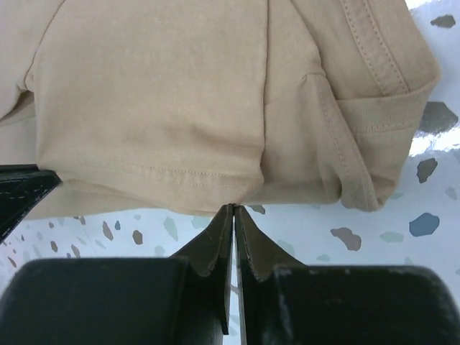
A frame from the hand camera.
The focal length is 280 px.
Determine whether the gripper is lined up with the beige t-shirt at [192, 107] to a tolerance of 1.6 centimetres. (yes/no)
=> No.
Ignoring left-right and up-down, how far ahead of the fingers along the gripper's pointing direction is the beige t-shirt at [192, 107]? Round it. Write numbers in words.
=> Six centimetres.
